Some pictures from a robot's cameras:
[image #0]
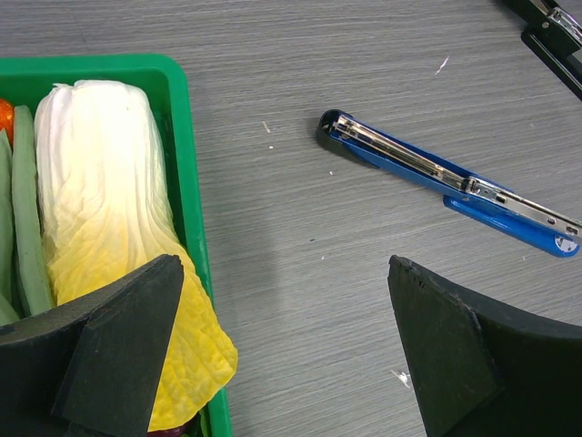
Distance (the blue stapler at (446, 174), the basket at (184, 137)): 21.6 cm
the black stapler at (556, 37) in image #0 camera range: 34.9 cm
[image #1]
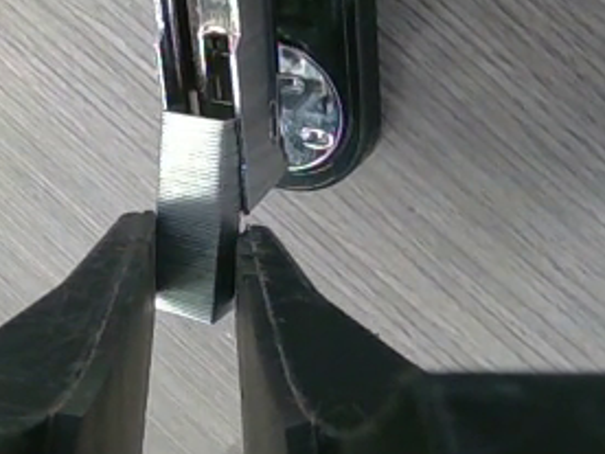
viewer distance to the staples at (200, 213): 13.7 cm
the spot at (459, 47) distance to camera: 15.4 cm
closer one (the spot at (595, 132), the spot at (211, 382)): the spot at (595, 132)
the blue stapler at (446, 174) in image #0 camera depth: 30.5 cm
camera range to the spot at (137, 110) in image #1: 19.4 cm
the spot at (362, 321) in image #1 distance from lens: 20.2 cm
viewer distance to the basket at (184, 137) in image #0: 22.3 cm
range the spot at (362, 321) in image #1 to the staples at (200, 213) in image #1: 7.5 cm
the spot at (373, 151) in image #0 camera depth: 29.2 cm
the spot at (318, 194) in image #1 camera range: 18.7 cm
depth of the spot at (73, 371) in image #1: 8.2 cm
